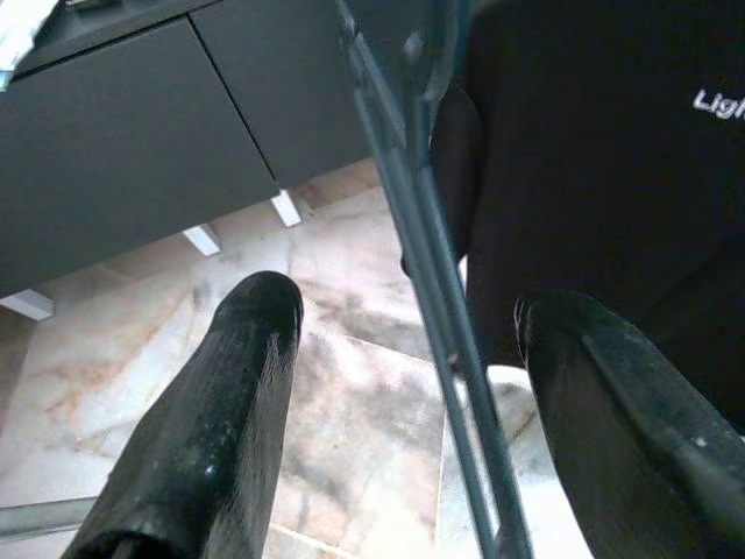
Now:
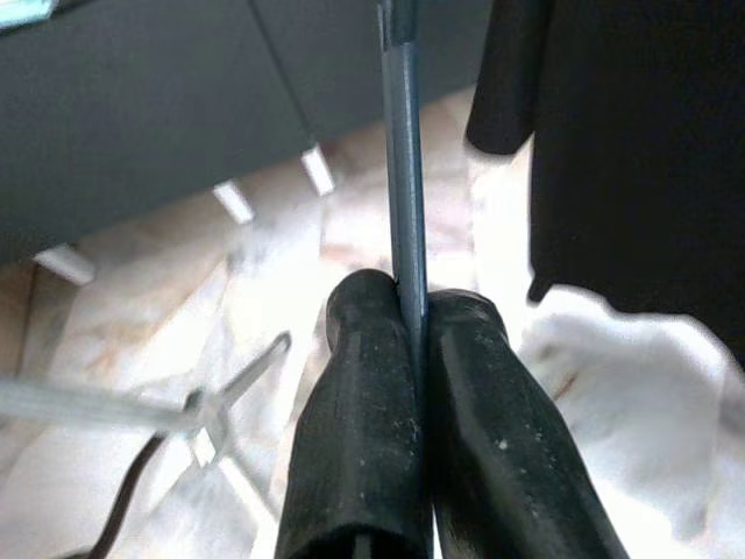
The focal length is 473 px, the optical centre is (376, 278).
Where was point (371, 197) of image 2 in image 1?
[338, 229]
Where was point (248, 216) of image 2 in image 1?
[214, 247]
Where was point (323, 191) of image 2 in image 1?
[289, 222]
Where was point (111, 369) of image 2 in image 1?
[74, 411]
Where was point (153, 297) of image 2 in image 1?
[116, 334]
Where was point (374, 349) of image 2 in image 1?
on the gripper
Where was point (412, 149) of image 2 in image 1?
moved
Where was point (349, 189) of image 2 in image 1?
[316, 220]
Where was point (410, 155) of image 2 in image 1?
moved
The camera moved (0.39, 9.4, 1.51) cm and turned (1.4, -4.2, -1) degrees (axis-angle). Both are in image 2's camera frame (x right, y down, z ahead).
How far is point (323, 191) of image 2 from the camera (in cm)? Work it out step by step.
Match in image 1: (289, 222)
Lens distortion: small
Without the rotation = (289, 222) rotated by (-1.4, 4.2, 1) degrees = (325, 233)
Parallax in y = 233 − 191 = 42 px
Pixels from centre = 233 − 278 = -45 px
Depth = (focal length × move down − pixels from centre × move ahead) / parallax = (473 × 9.4 − (-45) × 1.51) / 42 = (4446.2 − (-67.95)) / 42 = 4514.15 / 42 = 107.5 cm
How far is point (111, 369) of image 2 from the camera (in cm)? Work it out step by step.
Match in image 1: (74, 411)
Lens distortion: small
Without the rotation = (74, 411) rotated by (-1.4, 4.2, 1) degrees = (117, 413)
Parallax in y = 413 − 369 = 44 px
Pixels from centre = 413 − 278 = 135 px
Depth = (focal length × move down − pixels from centre × move ahead) / parallax = (473 × 9.4 − 135 × 1.51) / 44 = (4446.2 − 203.85) / 44 = 4242.35 / 44 = 96.4 cm
